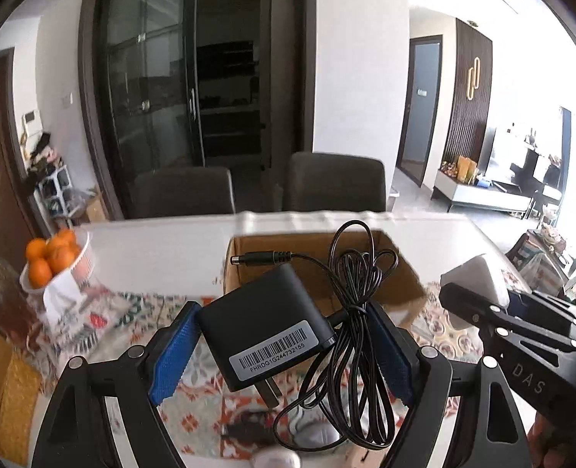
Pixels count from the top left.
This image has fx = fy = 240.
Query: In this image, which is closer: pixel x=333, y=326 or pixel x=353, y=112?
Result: Pixel x=333, y=326 is closer to the camera.
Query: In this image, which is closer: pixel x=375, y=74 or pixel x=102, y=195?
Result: Pixel x=375, y=74 is closer to the camera.
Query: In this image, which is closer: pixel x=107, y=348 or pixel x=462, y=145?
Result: Pixel x=107, y=348 is closer to the camera.
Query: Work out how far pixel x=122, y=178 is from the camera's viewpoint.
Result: Close to 4.9 ft.
